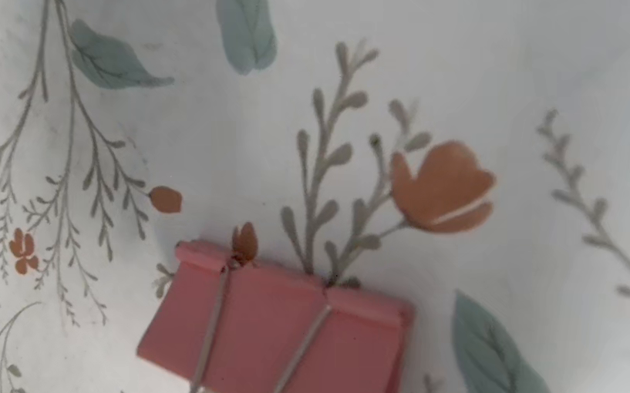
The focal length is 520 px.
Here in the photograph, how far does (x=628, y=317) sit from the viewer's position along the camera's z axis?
0.289 ft

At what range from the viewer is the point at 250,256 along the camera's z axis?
11.4 cm

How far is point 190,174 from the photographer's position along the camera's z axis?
116 mm

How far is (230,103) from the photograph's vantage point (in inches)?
4.25

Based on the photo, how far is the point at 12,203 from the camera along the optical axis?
0.15m

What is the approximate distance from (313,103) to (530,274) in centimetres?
4.5

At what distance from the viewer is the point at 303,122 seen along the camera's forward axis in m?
0.10

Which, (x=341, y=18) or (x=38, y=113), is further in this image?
(x=38, y=113)

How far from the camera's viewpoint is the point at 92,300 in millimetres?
140

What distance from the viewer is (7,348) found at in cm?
16.7

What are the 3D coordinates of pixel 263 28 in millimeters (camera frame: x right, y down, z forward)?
(-11, -30, 101)

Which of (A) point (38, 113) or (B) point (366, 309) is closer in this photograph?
(B) point (366, 309)

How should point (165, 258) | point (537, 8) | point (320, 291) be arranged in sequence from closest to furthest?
point (537, 8), point (320, 291), point (165, 258)

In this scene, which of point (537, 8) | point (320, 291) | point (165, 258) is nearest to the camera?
point (537, 8)

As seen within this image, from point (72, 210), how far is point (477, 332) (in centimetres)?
10.5

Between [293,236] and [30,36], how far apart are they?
0.291ft

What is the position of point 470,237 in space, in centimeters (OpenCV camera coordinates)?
(2.5, 0.7, 9.5)

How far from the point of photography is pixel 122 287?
0.13 metres

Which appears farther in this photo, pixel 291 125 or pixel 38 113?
pixel 38 113

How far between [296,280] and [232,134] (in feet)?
0.10

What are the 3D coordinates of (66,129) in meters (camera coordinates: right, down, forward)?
(-0.067, -0.017, 0.131)

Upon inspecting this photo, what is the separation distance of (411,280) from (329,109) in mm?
33

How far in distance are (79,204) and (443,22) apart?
100 millimetres
